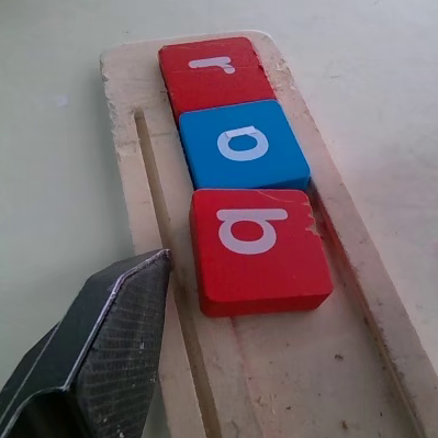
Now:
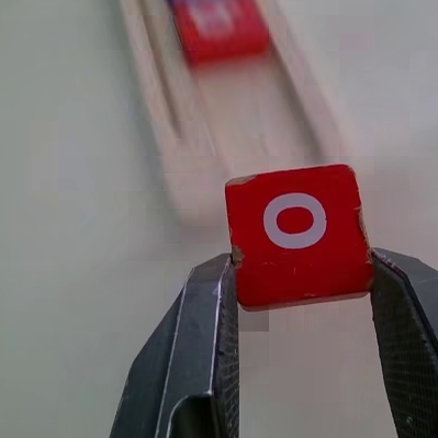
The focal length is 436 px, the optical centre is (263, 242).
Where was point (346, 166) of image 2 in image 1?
moved
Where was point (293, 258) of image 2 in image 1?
moved
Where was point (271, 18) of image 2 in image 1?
[343, 218]
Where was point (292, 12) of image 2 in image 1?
[364, 202]
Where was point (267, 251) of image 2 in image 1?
moved
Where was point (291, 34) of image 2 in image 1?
[373, 245]
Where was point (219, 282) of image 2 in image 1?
on the gripper
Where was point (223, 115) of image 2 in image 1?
[290, 402]
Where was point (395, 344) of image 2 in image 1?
on the gripper
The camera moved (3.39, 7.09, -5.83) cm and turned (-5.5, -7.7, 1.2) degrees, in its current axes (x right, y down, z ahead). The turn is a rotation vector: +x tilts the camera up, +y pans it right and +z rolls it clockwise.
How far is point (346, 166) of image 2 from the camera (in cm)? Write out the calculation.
In image 1: it moved, so can't triangulate
Depth ~ 10.8 cm
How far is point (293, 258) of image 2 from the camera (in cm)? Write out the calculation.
In image 1: it moved, so can't triangulate
Depth ~ 9.8 cm
